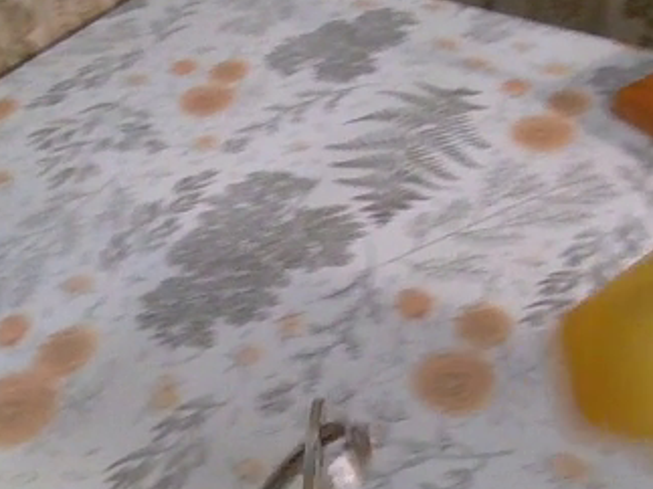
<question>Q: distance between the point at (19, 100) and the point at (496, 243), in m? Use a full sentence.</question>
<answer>The Euclidean distance from the point at (19, 100) to the point at (496, 243) measures 0.383 m.</answer>
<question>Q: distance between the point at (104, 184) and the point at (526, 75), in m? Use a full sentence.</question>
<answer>The Euclidean distance from the point at (104, 184) to the point at (526, 75) measures 0.307 m.</answer>
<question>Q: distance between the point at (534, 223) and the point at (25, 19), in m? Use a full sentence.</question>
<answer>The Euclidean distance from the point at (534, 223) to the point at (25, 19) measures 0.445 m.</answer>
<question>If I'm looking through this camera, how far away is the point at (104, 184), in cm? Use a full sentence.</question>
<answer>Along the camera's viewing axis, the point at (104, 184) is 52.0 cm out.</answer>
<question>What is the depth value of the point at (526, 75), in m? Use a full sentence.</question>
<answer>Seen from the camera, the point at (526, 75) lies at a depth of 0.581 m.</answer>
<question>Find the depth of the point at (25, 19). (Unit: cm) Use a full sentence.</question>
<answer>The point at (25, 19) is at a depth of 64.9 cm.</answer>
